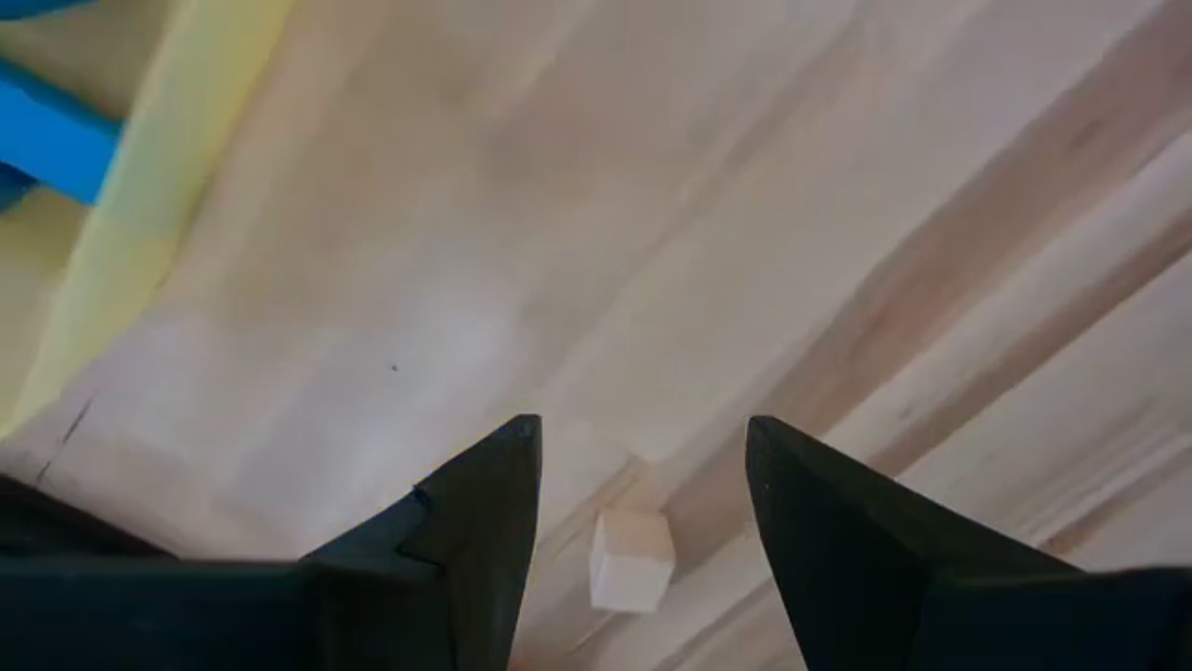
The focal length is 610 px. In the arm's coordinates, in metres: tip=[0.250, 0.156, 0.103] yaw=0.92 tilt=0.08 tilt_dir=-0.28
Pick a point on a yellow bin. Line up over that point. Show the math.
Yellow bin: pixel (131, 224)
Spot straight below the gripper: (620, 261)
Gap right in the picture ≈ -0.131 m
Gap up in the picture ≈ 0.026 m
Picture right, in the arm's axes = (cos(yaw), sin(yaw)) = (cos(0.92), sin(0.92)) = (0.606, 0.796)
Picture up, in the arm's axes = (-sin(yaw), cos(yaw)) = (-0.796, 0.606)
Move = gap right · picture right + gap up · picture up = -0.131 · (0.606, 0.796) + 0.026 · (-0.796, 0.606) = (-0.100, -0.089) m
Target = tip + move = (0.250, 0.156) + (-0.100, -0.089) = (0.150, 0.067) m
Distance to move = √((-0.100)² + (-0.089)²) = 0.134 m
Lined up before the move (within 0.02 m)? 0.134 ≥ 0.02, so no
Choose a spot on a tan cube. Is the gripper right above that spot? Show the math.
Tan cube: pixel (630, 560)
Spot straight below the gripper: (620, 261)
Gap right in the picture ≈ 0.004 m
Gap up in the picture ≈ -0.118 m
Picture right, in the arm's axes = (cos(yaw), sin(yaw)) = (cos(0.92), sin(0.92)) = (0.606, 0.796)
Picture up, in the arm's axes = (-sin(yaw), cos(yaw)) = (-0.796, 0.606)
Move = gap right · picture right + gap up · picture up = 0.004 · (0.606, 0.796) + (-0.118) · (-0.796, 0.606) = (0.096, -0.068) m
Target = tip + move = (0.250, 0.156) + (0.096, -0.068) = (0.346, 0.088) m
Distance to move = √(0.096² + (-0.068)²) = 0.118 m
Lined up (within 0.02 m)? 0.118 ≥ 0.02, so no
